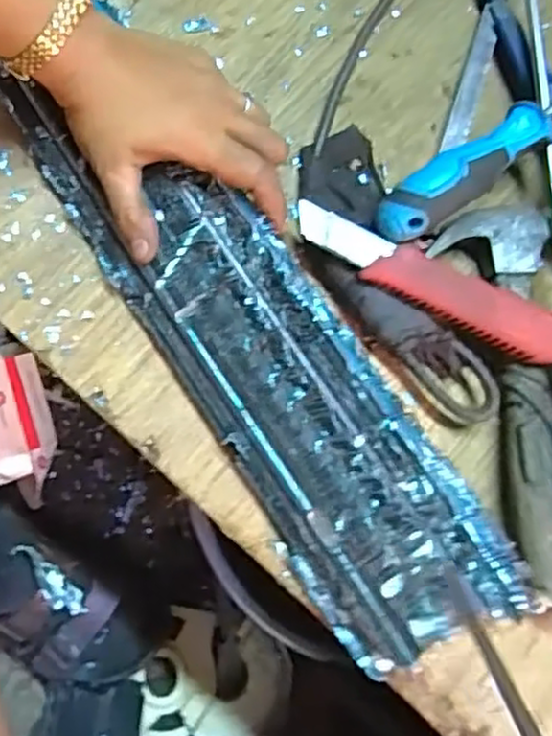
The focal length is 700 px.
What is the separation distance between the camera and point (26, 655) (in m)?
0.644

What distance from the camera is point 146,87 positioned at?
1.133ft

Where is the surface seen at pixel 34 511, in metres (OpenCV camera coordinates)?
(-0.236, 0.133, 0.690)

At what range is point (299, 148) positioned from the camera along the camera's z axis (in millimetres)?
425

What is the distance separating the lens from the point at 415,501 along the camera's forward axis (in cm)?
38.6

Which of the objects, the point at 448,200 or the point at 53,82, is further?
the point at 448,200

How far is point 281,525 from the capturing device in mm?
387

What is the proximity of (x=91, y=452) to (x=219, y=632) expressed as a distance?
0.637 ft

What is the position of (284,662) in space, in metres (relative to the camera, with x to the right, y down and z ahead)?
(-0.002, 0.237, 0.664)

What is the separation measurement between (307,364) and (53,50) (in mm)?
209

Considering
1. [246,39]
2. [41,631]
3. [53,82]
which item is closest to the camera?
[53,82]

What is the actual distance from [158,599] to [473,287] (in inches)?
17.63

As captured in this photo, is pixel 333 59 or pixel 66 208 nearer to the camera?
pixel 66 208

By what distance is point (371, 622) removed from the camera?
1.246 feet

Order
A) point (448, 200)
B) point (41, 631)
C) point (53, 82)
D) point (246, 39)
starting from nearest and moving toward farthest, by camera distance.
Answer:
point (53, 82) → point (448, 200) → point (246, 39) → point (41, 631)

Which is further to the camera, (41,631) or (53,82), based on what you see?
(41,631)

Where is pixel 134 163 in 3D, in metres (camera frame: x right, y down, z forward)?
(-0.075, -0.109, 0.354)

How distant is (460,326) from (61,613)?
0.432 m

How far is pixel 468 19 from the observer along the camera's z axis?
0.449 metres

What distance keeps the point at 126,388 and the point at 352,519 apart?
5.21 inches

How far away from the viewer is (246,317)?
0.383 metres

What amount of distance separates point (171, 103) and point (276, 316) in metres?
0.127

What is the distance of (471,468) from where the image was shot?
0.419 meters
